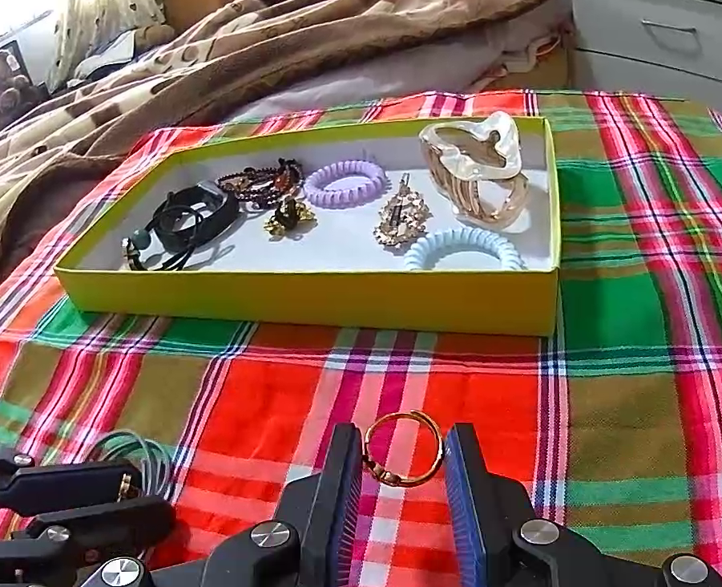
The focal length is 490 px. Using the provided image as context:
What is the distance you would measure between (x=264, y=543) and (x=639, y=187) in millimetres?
269

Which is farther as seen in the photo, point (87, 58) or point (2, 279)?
point (87, 58)

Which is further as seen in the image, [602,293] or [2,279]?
[2,279]

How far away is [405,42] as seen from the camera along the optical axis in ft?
2.086

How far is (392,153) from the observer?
0.310m

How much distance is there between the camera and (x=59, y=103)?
4.213 ft

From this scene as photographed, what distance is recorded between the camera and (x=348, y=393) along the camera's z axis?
0.609ft

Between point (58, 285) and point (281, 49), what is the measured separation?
0.494m

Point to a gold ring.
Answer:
(402, 449)

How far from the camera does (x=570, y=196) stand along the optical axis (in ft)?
0.843

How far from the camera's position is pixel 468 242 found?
0.232 m

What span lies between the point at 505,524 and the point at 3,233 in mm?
618

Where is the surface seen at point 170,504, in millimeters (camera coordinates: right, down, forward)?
(-68, 73, 153)

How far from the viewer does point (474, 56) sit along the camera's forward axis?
2.323 ft

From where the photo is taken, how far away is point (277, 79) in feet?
2.003

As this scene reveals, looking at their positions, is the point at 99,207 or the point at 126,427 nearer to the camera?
the point at 126,427

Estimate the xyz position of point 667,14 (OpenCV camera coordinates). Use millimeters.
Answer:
(490, -470, 603)

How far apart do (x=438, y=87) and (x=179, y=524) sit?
0.687m
